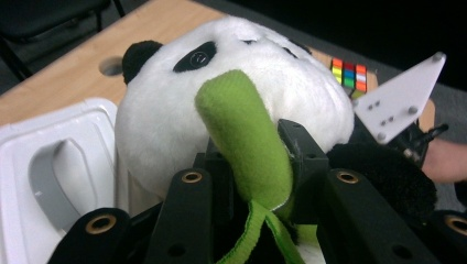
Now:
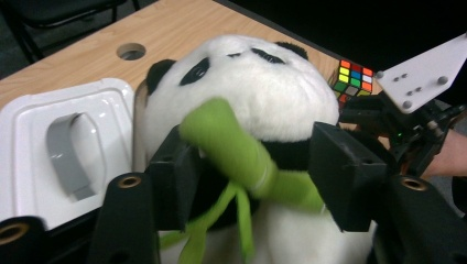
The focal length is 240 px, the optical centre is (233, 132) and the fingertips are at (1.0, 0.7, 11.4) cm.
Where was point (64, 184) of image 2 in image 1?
[52, 220]
